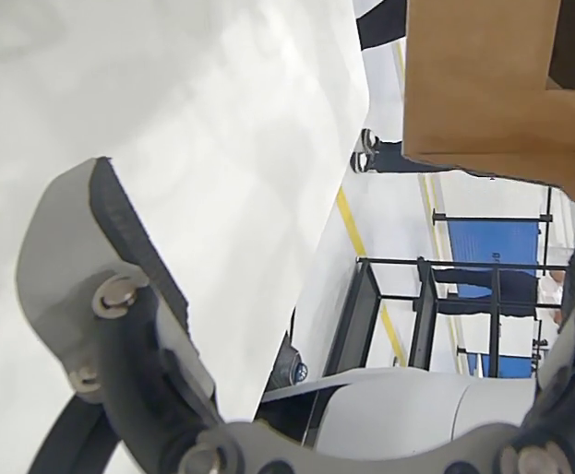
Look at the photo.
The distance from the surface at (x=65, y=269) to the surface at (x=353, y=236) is 2302 millimetres.
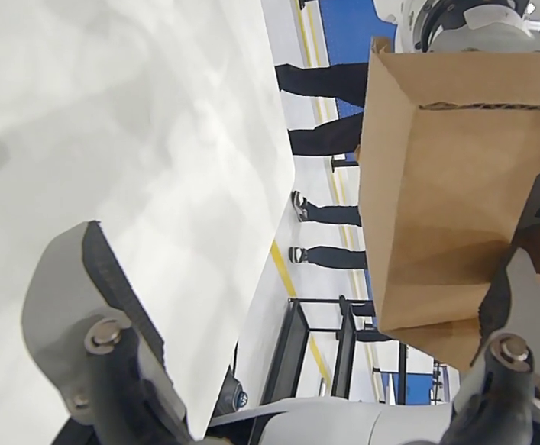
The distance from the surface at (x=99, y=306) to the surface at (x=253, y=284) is 460 millimetres.
